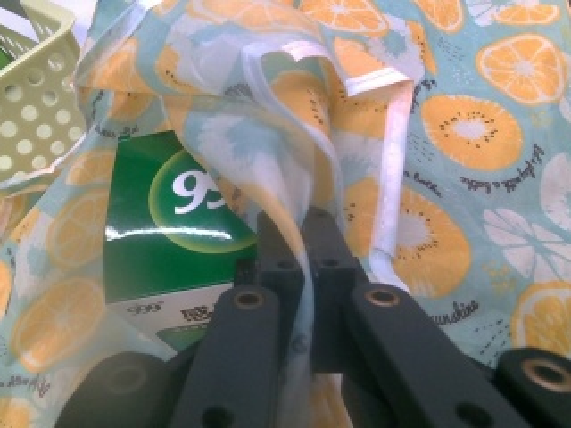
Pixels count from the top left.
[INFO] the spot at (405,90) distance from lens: 13.6 centimeters
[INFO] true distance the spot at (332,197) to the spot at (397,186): 2.5 centimeters
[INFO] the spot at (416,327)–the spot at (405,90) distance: 9.6 centimeters
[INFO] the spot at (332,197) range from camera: 11.3 centimeters
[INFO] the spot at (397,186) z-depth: 12.5 centimeters
